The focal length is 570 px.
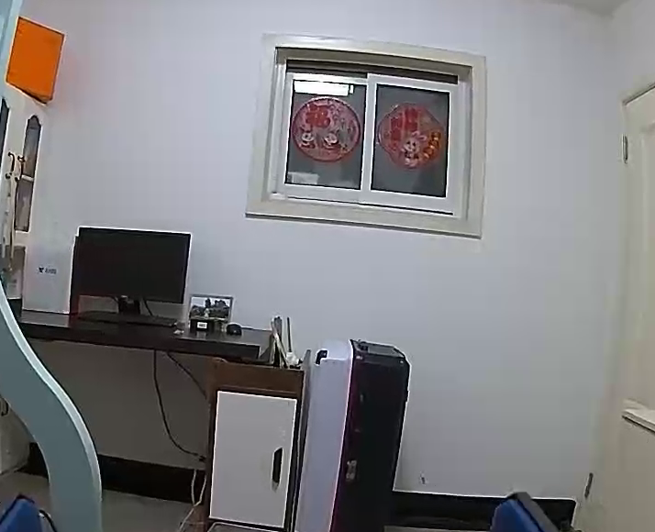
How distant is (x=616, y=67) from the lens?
8.035ft

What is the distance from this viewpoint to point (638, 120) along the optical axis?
7.366ft

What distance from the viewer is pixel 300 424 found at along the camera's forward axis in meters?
1.810

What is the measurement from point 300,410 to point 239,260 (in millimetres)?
835

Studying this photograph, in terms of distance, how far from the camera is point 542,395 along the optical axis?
2396 mm

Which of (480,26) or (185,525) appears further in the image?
(480,26)

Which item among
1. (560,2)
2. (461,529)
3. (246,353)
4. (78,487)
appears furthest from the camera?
(560,2)

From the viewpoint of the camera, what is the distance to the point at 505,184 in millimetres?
2453

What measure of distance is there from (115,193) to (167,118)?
0.409 meters

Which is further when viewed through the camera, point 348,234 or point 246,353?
point 348,234

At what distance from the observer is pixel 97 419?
2383 millimetres

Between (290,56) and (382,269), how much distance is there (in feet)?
3.481

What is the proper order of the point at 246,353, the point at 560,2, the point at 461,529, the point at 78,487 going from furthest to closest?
1. the point at 560,2
2. the point at 461,529
3. the point at 246,353
4. the point at 78,487

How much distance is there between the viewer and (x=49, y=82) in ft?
7.429

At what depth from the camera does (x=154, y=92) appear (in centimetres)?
244.8

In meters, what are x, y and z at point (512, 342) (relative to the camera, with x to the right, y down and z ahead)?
(0.821, 0.319, 2.413)

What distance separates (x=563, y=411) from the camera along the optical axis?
94.10 inches

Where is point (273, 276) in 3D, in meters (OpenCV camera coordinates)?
(-0.227, 0.044, 2.413)

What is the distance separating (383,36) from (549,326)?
1.499 meters

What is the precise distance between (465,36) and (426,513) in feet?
7.170

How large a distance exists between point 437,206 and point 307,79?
2.704 feet

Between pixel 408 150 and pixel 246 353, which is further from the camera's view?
pixel 408 150

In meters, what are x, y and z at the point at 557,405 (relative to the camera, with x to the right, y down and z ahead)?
(1.059, 0.603, 2.393)
